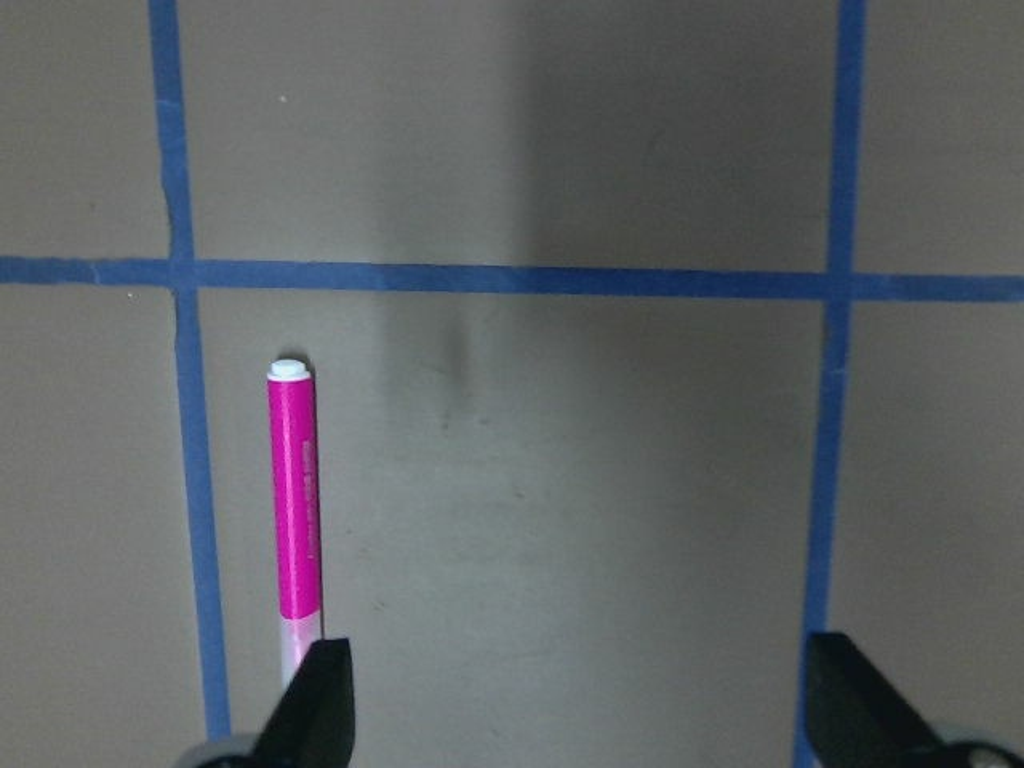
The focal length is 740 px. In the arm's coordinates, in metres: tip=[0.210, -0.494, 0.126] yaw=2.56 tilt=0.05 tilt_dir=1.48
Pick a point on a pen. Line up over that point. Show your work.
Pen: pixel (292, 498)
Going straight down, the gripper lands at: (542, 482)
Error right in the image ≈ -0.096 m
Error up in the image ≈ -0.002 m
Image right, in the arm's axes = (cos(yaw), sin(yaw)) = (cos(2.56), sin(2.56)) = (-0.836, 0.549)
Image up, in the arm's axes = (-sin(yaw), cos(yaw)) = (-0.549, -0.836)
Move = error right × image right + error up × image up = -0.096 × (-0.836, 0.549) + (-0.002) × (-0.549, -0.836) = (0.081, -0.051) m
Goal = tip + move = (0.210, -0.494) + (0.081, -0.051) = (0.291, -0.545) m
Length of the move = √(0.081² + (-0.051)²) = 0.096 m
Lined up before the move (within 0.02 m)? 0.096 ≥ 0.02, so no
